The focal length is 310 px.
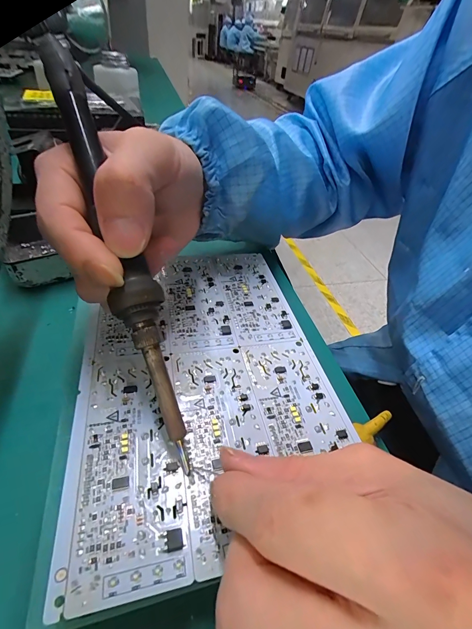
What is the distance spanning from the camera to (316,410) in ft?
0.54

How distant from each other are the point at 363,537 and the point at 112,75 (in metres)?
0.57

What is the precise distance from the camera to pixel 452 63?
0.21 metres

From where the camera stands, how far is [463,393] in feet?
0.72

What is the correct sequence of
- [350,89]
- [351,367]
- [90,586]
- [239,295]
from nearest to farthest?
[90,586], [239,295], [350,89], [351,367]

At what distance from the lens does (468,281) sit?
8.30 inches

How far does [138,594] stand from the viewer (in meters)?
0.10

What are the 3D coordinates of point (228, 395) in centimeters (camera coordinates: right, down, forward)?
(-0.4, 4.4, 16.6)

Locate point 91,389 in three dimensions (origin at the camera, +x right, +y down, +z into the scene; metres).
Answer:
(-0.075, 0.039, 0.159)

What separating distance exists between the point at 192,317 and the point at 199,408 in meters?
0.07

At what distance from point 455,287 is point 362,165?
145 mm

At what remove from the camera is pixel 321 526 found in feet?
0.26

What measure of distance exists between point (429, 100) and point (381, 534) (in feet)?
0.94

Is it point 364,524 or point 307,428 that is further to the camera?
point 307,428

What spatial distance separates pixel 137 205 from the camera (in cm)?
12.0

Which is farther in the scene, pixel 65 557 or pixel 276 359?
pixel 276 359

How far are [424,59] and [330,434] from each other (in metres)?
0.27

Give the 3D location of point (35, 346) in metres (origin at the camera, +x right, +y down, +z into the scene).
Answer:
(-0.137, 0.022, 0.209)

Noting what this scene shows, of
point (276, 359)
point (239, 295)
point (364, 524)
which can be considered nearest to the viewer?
point (364, 524)

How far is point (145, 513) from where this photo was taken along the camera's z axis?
0.400 ft

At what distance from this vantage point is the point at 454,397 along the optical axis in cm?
22.6

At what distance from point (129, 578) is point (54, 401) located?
0.11 m
